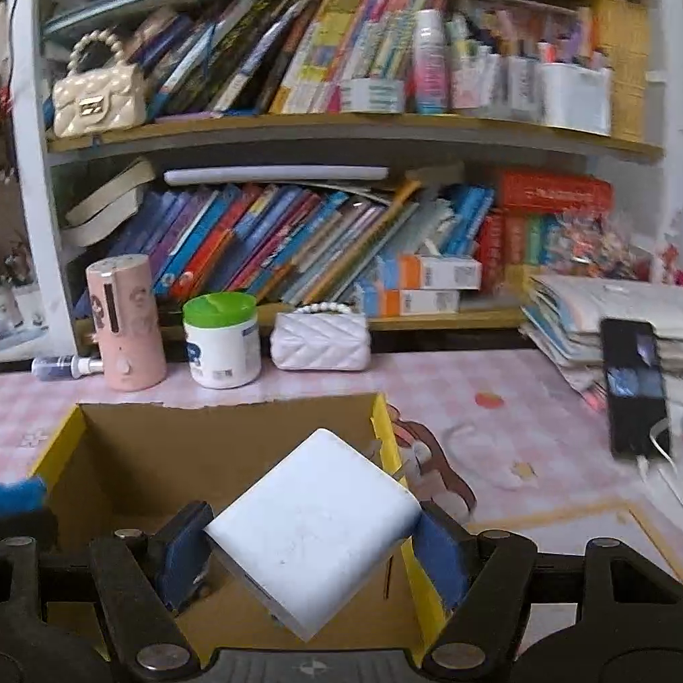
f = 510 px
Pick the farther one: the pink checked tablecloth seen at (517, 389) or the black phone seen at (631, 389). pink checked tablecloth
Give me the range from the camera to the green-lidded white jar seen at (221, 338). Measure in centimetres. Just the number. 59.2
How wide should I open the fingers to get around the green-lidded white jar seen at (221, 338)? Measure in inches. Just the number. 3.5
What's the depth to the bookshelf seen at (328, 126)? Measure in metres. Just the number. 0.611
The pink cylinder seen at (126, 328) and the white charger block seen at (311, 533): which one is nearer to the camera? white charger block
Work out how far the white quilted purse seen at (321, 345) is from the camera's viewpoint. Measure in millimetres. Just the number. 629
